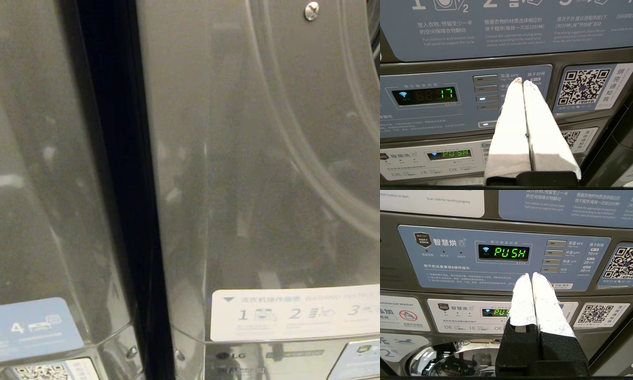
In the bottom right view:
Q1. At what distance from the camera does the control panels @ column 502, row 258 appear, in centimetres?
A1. 25

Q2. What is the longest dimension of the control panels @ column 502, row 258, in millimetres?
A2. 282

